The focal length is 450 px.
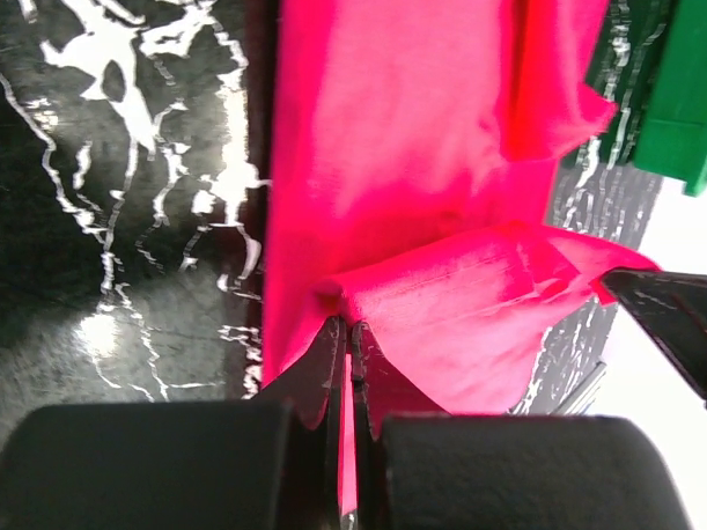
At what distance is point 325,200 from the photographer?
0.162 m

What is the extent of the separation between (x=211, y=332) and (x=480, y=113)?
14.7cm

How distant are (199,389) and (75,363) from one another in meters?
0.047

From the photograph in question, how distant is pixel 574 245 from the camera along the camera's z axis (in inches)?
9.32

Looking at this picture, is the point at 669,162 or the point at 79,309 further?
the point at 669,162

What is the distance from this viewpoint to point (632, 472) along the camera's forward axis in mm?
31

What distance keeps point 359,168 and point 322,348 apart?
81 millimetres

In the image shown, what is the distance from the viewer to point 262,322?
0.179 meters

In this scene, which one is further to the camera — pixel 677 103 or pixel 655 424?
pixel 655 424

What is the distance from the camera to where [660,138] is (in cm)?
40.0

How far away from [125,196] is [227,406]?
111 mm

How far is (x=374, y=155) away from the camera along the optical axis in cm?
16.9

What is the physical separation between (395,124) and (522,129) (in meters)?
0.077

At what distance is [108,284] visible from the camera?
13.2cm

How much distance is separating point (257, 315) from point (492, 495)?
0.502 feet

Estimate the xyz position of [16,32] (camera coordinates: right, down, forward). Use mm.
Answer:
(-74, -51, 99)

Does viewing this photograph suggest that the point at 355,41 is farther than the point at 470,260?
No

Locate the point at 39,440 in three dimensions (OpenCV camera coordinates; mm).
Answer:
(-23, 13, 32)

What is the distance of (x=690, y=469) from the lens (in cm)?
68.7

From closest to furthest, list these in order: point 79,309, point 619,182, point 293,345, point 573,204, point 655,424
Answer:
point 79,309, point 293,345, point 573,204, point 619,182, point 655,424

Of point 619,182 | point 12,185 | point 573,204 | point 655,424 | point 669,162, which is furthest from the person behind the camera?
point 655,424

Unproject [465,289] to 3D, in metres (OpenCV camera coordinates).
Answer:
(0.047, 0.010, 0.189)

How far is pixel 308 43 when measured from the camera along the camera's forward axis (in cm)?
13.5
